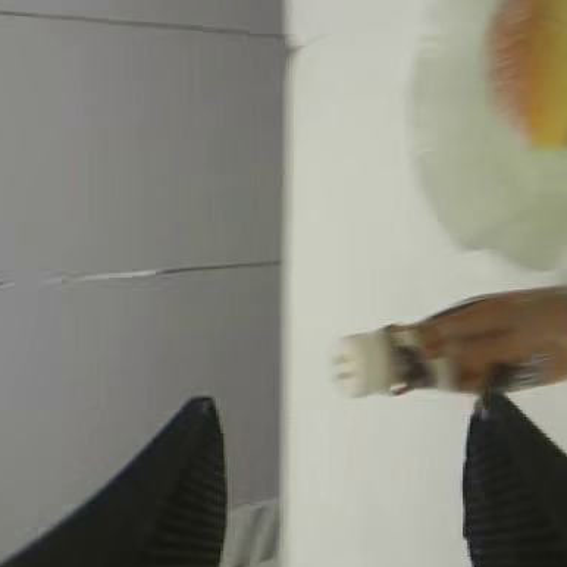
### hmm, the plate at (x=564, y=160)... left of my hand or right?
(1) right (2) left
1

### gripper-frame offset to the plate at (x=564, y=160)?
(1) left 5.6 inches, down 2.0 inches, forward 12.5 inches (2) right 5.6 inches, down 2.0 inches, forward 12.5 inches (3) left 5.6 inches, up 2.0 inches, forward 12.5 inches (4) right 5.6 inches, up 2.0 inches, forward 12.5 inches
2

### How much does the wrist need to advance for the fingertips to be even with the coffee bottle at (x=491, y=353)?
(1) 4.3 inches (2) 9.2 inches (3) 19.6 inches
2

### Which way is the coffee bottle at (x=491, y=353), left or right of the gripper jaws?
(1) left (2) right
2

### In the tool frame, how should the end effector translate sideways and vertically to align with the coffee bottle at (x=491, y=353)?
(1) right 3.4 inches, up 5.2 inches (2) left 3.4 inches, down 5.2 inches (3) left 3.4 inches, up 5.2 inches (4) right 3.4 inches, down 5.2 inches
4

